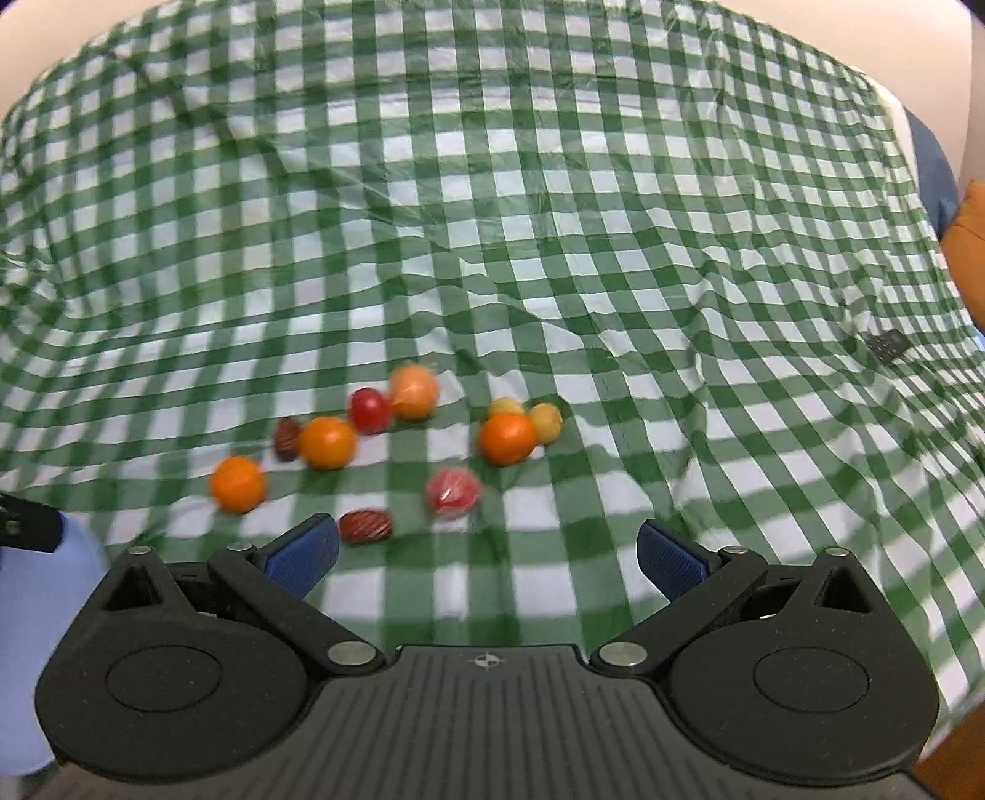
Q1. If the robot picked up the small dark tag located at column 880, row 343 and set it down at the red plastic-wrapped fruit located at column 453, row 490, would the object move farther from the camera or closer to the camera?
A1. Closer.

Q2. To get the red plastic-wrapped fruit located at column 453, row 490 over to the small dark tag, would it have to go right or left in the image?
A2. Right.

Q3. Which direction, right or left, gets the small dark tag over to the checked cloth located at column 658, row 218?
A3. Left.

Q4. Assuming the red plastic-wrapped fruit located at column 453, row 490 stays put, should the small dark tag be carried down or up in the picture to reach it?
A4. Down.

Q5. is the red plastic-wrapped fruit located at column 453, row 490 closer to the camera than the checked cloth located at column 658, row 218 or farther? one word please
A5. Closer.

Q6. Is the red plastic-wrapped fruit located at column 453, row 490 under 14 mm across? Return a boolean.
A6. False

